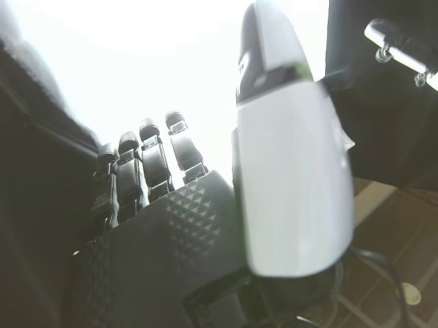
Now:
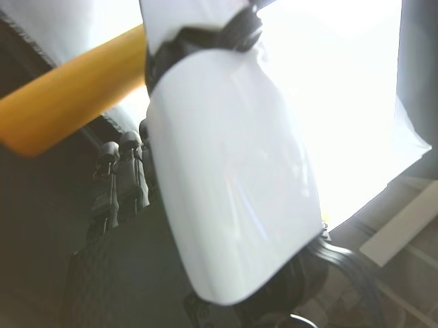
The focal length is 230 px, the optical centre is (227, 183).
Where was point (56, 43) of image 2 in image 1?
out of view
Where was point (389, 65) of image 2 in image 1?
[317, 60]
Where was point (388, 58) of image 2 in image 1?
[316, 53]
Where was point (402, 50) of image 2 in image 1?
[328, 50]
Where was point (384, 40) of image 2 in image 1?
[312, 36]
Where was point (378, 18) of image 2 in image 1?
[307, 14]
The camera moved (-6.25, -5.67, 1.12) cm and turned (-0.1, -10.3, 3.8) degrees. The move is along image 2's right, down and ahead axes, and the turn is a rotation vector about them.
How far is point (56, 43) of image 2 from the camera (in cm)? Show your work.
Match in image 1: out of view, so can't triangulate
Depth by eye: about 24.6 cm
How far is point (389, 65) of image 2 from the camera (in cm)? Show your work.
Match in image 1: (317, 60)
Lens distortion: too large to triangulate
Depth by eye: about 47.7 cm
